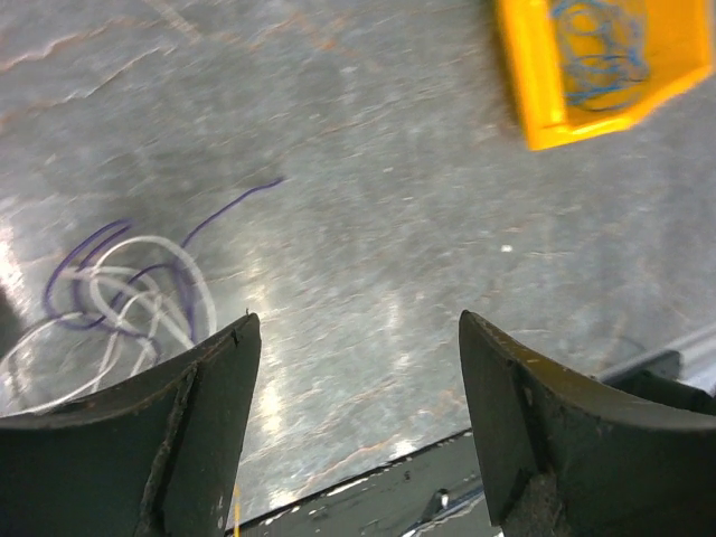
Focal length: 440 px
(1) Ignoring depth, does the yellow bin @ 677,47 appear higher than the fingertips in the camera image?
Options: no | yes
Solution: yes
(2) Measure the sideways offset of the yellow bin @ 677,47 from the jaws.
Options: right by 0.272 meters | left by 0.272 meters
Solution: right by 0.272 meters
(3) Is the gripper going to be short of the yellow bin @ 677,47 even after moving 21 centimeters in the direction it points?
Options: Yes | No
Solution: Yes
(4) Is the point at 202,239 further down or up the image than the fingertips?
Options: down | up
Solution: up
